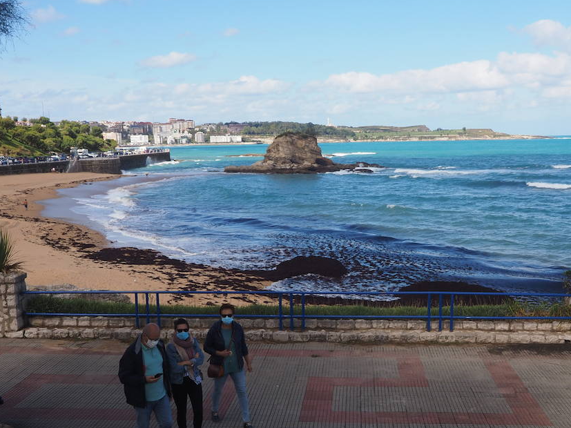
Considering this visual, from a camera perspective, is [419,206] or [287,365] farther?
[419,206]

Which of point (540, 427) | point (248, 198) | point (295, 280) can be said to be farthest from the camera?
point (248, 198)

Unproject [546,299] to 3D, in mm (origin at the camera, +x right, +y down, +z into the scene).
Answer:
(8779, 2871, 19684)

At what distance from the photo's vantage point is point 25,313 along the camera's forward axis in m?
12.1

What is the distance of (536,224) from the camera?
1701 inches

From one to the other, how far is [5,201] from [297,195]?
103 feet

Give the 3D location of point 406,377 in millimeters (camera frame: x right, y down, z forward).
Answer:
(1971, 2662, 9571)

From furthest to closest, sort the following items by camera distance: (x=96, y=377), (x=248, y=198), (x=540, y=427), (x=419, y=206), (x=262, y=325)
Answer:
(x=248, y=198) → (x=419, y=206) → (x=262, y=325) → (x=96, y=377) → (x=540, y=427)

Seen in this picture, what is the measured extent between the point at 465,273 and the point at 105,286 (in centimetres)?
1540

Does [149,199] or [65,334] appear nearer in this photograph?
[65,334]

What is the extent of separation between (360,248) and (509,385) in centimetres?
2428

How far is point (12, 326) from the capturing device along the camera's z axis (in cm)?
1187

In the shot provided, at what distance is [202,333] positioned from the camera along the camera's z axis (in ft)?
38.5

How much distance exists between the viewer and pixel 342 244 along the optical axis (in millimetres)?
34582

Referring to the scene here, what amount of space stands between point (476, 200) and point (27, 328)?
2143 inches

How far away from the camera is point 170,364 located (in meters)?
7.30

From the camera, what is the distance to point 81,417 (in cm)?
845

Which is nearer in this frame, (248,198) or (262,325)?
(262,325)

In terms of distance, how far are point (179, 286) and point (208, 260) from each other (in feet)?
21.1

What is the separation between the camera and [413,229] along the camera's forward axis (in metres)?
41.4

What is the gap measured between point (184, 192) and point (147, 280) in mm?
50322

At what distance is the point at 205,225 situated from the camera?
145 ft

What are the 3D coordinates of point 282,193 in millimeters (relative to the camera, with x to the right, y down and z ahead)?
(-380, -2448, 73183)
